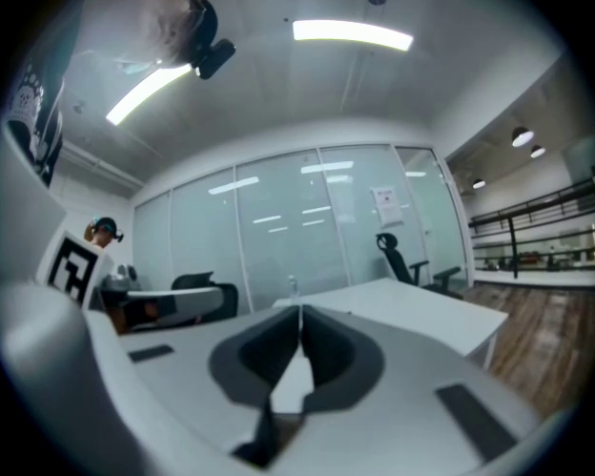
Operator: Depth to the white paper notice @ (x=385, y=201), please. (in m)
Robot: Around 1.473 meters.
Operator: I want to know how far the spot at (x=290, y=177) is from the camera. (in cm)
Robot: Around 158.3 centimeters.
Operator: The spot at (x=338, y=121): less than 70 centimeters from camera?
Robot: No.
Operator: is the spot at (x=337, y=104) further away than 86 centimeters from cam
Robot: Yes.
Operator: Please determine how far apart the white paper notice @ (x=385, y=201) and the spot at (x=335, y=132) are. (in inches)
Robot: Around 45.2 inches.
